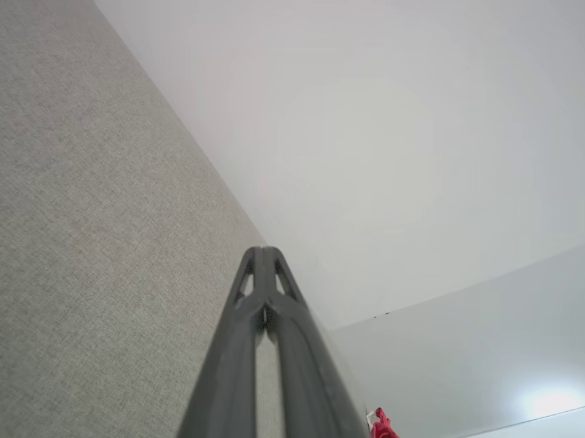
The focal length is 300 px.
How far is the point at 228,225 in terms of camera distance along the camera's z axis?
37.9cm

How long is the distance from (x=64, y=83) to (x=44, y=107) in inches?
1.74

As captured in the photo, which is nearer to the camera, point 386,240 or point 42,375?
point 42,375

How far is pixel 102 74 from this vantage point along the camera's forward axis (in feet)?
0.906

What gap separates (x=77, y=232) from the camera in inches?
7.09

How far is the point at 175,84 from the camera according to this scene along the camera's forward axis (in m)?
0.518

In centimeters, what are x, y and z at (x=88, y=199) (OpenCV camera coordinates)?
(-14.5, -1.4, 19.7)

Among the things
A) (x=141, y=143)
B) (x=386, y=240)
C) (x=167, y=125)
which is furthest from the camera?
(x=386, y=240)

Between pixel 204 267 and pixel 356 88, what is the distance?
433 mm

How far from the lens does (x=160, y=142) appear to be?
0.317 meters

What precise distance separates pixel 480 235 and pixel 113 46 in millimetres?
814

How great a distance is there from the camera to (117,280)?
0.633ft

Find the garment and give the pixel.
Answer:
(382, 425)

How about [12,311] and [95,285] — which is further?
[95,285]

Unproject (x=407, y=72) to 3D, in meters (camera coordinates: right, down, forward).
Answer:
(0.203, -0.260, 0.530)

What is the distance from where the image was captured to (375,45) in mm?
505

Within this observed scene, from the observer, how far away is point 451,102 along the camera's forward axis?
1.838ft

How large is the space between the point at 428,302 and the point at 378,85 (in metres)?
0.615
